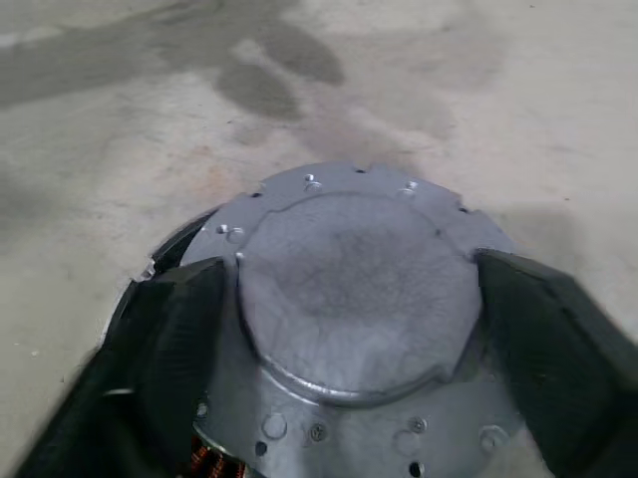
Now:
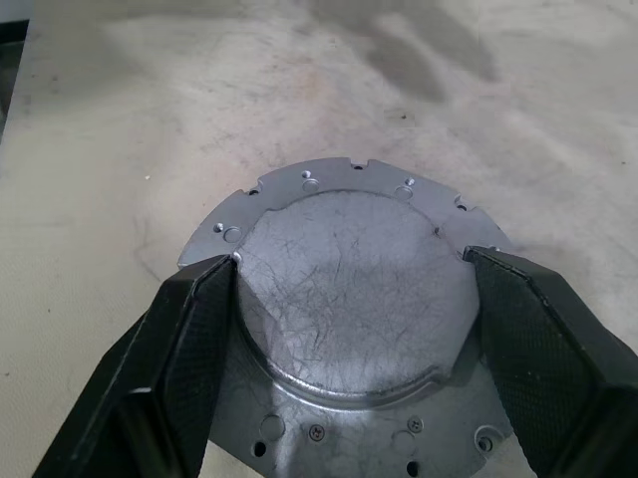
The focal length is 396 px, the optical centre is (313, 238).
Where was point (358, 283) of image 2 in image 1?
moved
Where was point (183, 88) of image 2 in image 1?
[76, 210]
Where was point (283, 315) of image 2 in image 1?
moved
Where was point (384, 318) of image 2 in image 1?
moved
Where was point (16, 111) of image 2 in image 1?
out of view
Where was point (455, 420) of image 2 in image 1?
moved
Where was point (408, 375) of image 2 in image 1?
moved
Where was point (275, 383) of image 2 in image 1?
moved
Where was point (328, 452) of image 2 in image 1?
moved
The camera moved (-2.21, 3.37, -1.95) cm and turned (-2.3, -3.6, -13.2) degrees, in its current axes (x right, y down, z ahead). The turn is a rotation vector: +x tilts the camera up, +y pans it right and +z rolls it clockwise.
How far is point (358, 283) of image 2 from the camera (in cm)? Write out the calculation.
Same point in image 1: it moved, so can't triangulate
Estimated depth ≈ 9.5 cm
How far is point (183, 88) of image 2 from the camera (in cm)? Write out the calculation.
Same point in image 1: (76, 210)
Lens distortion: small
Without the rotation = (76, 210) rotated by (2.3, 3.6, 13.2) degrees = (121, 146)
Shift in x = 121 - 183 = -62 px
Pixels from centre = 121 - 313 = -192 px
Depth = (focal length × move right - pixels from centre × move ahead) / shift = (396 × (-2.21) - (-192) × (-1.95)) / (-62) = (-875.16 - 374.4) / (-62) = -1249.56 / (-62) = 20.2 cm
